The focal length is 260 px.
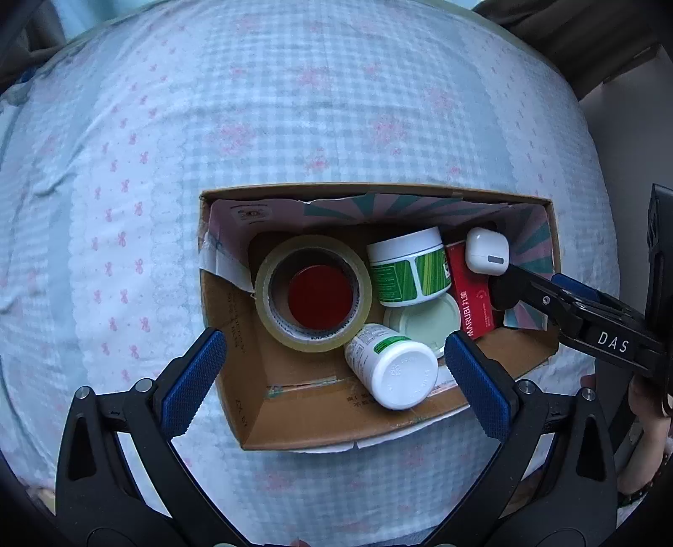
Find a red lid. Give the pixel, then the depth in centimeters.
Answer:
[320, 301], 20.4 centimeters

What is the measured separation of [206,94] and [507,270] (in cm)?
39.0

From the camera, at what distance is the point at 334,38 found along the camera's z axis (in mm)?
262

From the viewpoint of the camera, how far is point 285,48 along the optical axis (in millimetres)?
250

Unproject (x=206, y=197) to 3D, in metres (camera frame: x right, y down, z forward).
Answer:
(-0.077, -0.036, 0.137)

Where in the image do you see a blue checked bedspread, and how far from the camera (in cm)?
(294, 104), 24.9 cm

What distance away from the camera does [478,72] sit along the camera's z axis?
1.003 feet

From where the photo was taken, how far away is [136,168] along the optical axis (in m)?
0.21

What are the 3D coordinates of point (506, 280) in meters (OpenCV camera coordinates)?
(0.180, 0.024, 0.233)

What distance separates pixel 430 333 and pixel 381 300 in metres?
0.06

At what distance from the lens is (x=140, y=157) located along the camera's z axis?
214 mm

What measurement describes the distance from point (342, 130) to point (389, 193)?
13.5 centimetres

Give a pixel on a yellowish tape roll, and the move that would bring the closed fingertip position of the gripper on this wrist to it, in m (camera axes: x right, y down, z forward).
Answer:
(313,248), offset (-0.019, -0.042, 0.079)

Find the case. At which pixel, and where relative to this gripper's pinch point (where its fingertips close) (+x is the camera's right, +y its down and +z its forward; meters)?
(487,250), offset (0.140, -0.041, 0.082)

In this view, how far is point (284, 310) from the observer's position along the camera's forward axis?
20.9cm

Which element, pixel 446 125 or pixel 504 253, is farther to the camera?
pixel 446 125

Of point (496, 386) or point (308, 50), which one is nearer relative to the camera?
point (496, 386)

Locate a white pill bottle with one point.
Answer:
(390, 370)

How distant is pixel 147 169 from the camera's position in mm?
216

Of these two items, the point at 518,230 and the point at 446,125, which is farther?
the point at 446,125

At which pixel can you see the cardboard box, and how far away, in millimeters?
(235, 379), 153 millimeters

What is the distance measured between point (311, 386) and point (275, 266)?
0.403 ft

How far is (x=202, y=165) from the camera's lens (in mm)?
229
